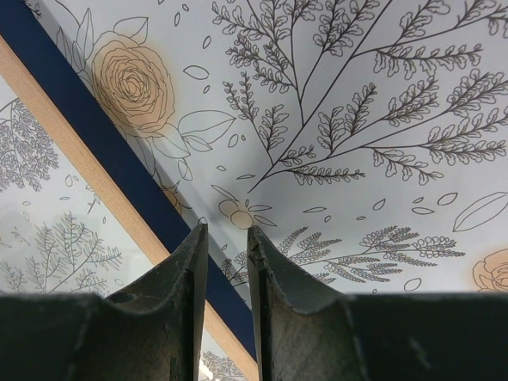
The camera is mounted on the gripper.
Prompt: What forward distance along the gripper's axis separates the fingertips from the dark blue strip? In cm, please. Just the number.
Response: 6.0

Prompt: Give me the side offset to the dark blue strip, measured from the fingertips. In cm, please. Just the number. Count left as positive.
Response: 8.7

